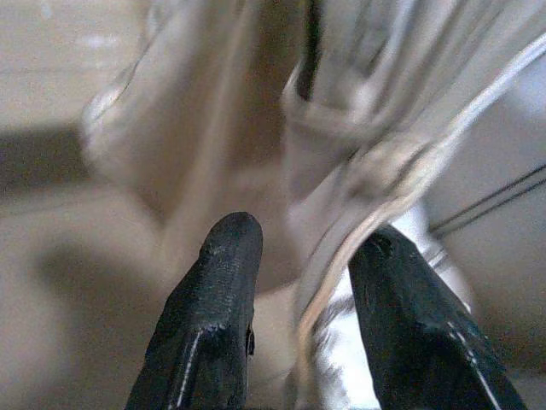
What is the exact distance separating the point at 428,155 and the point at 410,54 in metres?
0.025

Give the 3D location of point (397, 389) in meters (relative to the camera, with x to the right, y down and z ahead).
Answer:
(0.023, 0.034, 0.065)

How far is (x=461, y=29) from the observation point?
0.251 ft

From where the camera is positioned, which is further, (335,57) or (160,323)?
(335,57)

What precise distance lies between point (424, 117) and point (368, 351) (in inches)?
2.21

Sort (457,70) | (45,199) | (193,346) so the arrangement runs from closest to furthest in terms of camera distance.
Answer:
(193,346) → (457,70) → (45,199)

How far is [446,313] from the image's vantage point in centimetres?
6.2

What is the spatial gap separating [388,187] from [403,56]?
0.105ft

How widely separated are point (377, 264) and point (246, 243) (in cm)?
3.0

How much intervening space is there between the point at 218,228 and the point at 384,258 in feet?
0.132

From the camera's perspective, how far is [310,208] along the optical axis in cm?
11.4

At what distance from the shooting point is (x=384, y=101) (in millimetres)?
88

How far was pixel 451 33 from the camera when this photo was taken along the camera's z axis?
0.254 feet

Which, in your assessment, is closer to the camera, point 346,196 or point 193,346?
point 193,346

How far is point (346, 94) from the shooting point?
92 mm

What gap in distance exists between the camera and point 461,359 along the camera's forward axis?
0.056 m

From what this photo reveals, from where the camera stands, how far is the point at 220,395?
0.206 feet

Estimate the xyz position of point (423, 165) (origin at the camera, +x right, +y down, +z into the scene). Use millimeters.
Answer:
(34, -10, 80)

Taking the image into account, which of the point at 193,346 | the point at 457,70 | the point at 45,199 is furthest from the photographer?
the point at 45,199

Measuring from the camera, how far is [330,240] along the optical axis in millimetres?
86

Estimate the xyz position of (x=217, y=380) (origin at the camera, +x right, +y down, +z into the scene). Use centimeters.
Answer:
(-1.0, 3.1, 6.1)

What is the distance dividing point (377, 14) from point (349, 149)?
3.3cm
